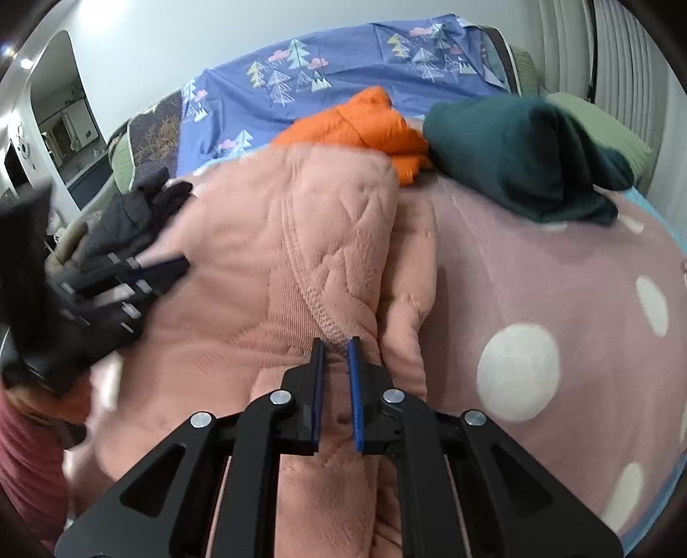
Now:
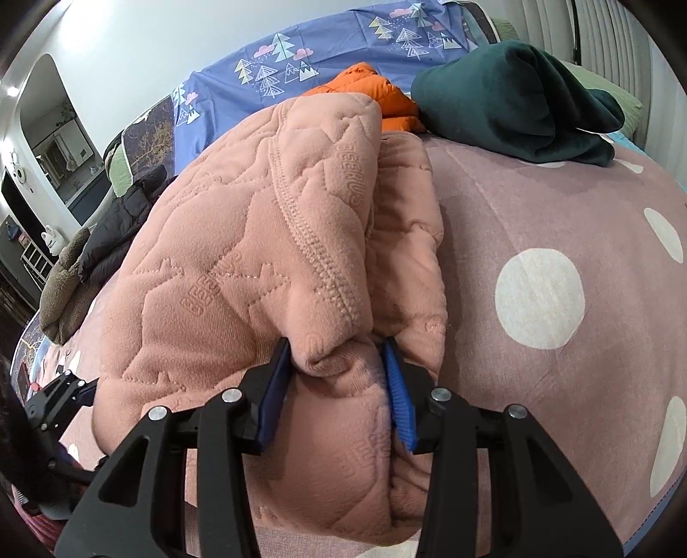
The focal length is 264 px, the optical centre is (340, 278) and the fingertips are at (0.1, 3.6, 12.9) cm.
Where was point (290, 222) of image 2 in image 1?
[317, 317]
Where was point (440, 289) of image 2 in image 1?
[420, 366]
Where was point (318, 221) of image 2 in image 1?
[345, 324]
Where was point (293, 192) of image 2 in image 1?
[315, 283]
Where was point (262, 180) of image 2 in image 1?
[278, 254]
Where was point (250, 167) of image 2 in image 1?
[263, 232]
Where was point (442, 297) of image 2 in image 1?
[421, 373]
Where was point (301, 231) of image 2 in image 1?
[330, 330]
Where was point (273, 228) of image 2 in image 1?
[300, 319]
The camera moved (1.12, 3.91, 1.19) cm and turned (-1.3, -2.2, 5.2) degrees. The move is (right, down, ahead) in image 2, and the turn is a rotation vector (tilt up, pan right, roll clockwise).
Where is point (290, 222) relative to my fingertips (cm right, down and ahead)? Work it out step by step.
Same point in image 1: (317, 317)
Lens distortion: small
Corrected for the turn = (317, 317) rotated by (1.3, 2.2, -5.2) degrees = (331, 312)
Disparity in y = 312 - 222 = 90 px
Pixels from centre = 312 - 278 = 34 px
Depth = (focal length · move down - pixels from centre · move ahead) / disparity = (264 · 3.91 - 34 · 1.19) / 90 = (1032.24 - 40.46) / 90 = 991.78 / 90 = 11.0 cm
Right of the camera = (x - centre x) · depth / focal length = (290 - 340) · 11.0 / 264 = -2.1 cm
Down from the camera = (y - centre y) · depth / focal length = (222 - 278) · 11.0 / 264 = -2.3 cm
Offset = (right, down, depth) - fingertips = (-2.1, -2.3, 11.0) - (0.1, 3.6, 12.9) = (-2.2, -5.9, -1.9) cm
Would the fingertips close on that exact spot? no
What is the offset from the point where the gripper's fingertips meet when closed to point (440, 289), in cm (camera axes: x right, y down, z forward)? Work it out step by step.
Same point in image 1: (420, 366)
Lens distortion: too large to triangulate
Estimated depth ≈ 12.7 cm
Right of the camera ≈ 5.1 cm
Down from the camera ≈ 0.6 cm
Offset = (right, down, depth) - fingertips = (5.1, 0.6, 12.7) - (0.1, 3.6, 12.9) = (5.0, -3.0, -0.2) cm
Would the fingertips close on that exact spot? no
